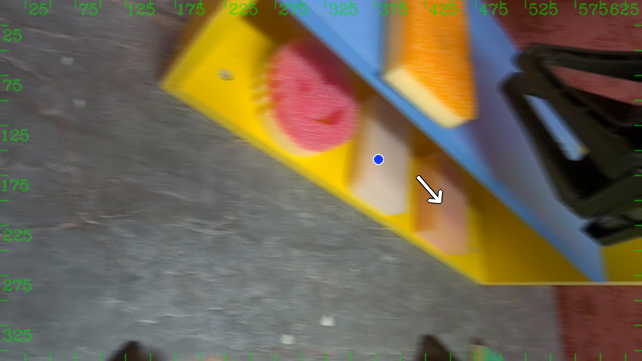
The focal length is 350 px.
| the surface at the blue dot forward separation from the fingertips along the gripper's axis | 10.3 in |
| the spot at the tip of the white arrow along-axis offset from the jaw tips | 11.2 in |
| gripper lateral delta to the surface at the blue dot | 4.2 in to the right |
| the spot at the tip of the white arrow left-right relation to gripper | right |
